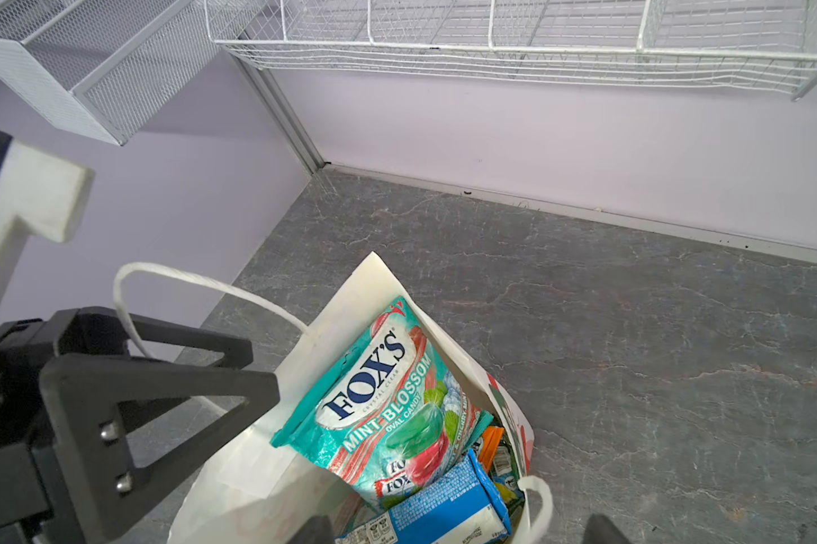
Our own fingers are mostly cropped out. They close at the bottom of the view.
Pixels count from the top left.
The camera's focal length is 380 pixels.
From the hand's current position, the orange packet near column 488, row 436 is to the right.
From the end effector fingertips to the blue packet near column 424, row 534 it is 19.9 cm.
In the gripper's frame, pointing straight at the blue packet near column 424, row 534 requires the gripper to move down.
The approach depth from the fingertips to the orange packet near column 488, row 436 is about 17.6 cm.
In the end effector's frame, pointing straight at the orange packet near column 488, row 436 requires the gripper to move down.
